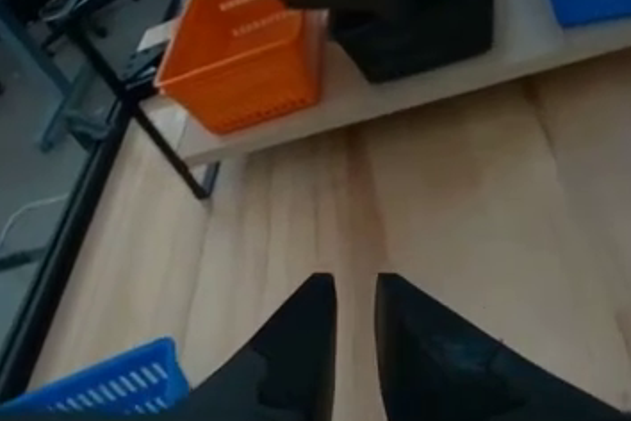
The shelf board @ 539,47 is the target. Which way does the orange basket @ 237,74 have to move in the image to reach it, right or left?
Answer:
right
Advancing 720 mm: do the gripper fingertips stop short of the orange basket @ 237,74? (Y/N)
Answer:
N
